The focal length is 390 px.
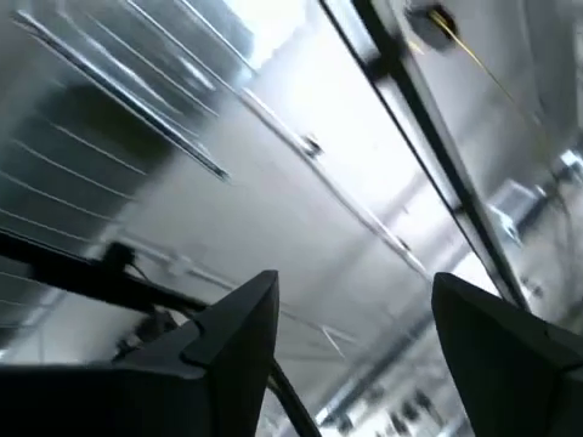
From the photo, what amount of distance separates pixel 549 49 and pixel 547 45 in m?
0.036

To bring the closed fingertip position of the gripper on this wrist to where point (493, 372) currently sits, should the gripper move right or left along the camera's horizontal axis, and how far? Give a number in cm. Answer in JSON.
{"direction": "right", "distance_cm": 2.1}

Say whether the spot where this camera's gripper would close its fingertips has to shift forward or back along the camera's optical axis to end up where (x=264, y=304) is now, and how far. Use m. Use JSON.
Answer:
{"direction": "back", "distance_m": 0.022}

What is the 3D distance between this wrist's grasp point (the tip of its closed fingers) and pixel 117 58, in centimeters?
156.3

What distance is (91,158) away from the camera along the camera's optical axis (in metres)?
1.525

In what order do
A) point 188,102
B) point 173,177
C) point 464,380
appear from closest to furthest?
point 464,380, point 188,102, point 173,177

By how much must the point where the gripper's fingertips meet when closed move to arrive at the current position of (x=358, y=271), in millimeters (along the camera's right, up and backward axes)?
(463, -355, -2653)

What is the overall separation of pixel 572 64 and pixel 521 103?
0.411 m

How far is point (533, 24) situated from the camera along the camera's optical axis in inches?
88.91

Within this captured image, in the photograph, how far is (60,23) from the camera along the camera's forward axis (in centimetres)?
129.4

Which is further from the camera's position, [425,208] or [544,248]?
[544,248]

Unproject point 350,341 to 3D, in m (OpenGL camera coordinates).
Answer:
(0.483, -0.999, -3.159)

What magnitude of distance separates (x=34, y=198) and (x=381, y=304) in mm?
2399

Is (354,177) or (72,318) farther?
(354,177)

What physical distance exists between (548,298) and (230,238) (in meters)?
3.668

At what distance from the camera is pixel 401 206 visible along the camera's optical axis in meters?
2.557

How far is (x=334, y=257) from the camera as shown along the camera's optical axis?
2598mm

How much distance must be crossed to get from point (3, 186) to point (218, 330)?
5.581 feet

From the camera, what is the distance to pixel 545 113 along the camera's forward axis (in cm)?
269.8

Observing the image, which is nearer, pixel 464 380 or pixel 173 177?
pixel 464 380

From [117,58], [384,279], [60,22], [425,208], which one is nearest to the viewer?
[60,22]

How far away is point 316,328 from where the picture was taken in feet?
9.566

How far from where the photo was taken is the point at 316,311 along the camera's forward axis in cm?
282.2

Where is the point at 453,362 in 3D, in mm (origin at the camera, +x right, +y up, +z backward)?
(38, -34, -90)

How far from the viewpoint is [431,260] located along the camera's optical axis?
9.768ft

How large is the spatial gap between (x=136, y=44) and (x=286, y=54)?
0.634 meters

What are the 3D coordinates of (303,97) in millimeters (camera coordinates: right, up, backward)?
(59, 582, -1897)
